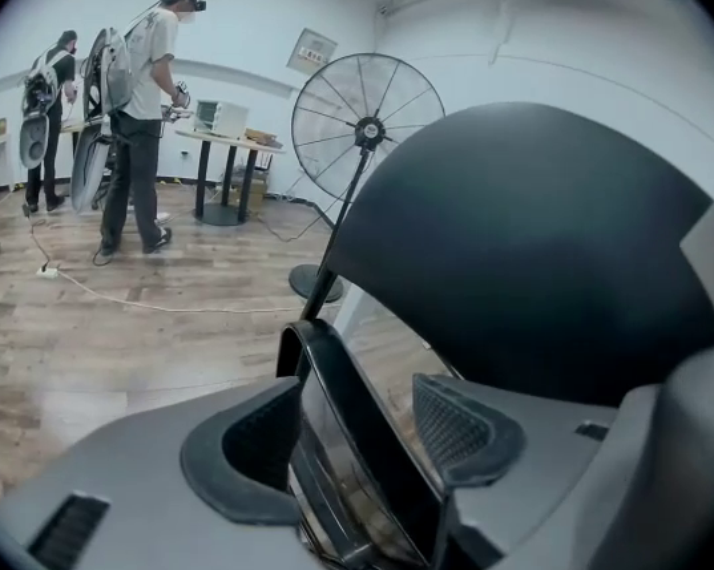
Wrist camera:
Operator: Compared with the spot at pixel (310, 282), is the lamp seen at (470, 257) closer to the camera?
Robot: I can't answer that: there isn't a lamp in the photo.
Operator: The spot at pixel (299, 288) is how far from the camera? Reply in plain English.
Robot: The spot at pixel (299, 288) has a depth from the camera of 1342 mm.
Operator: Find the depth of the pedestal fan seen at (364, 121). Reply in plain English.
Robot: The camera is separated from the pedestal fan seen at (364, 121) by 849 mm.
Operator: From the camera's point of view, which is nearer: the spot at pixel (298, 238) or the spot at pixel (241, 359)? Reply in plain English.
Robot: In this photo, of the spot at pixel (298, 238) and the spot at pixel (241, 359), the one closer to the camera is the spot at pixel (241, 359).
